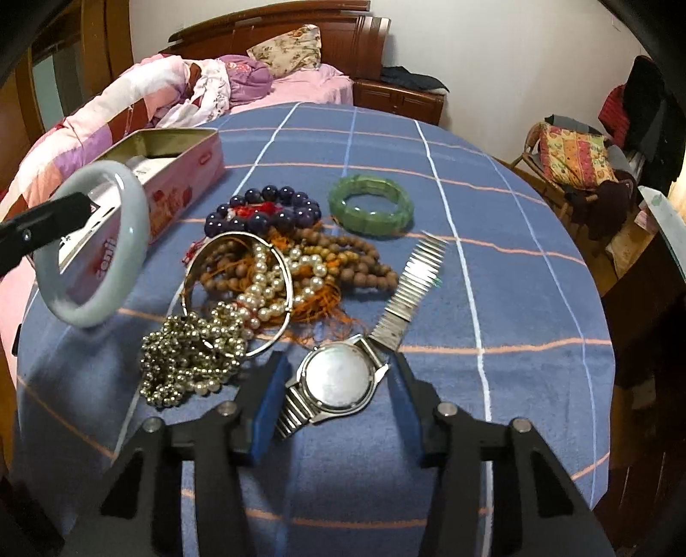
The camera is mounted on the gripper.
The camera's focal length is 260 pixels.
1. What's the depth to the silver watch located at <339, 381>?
0.116 metres
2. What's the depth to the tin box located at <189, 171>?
0.181 metres
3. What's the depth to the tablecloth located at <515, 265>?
0.170 metres
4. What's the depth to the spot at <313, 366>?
0.119 metres
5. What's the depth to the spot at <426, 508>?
0.082 metres
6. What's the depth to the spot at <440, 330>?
0.140 metres
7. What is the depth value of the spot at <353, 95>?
1.248 metres
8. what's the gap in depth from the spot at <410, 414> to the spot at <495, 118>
1.230 metres
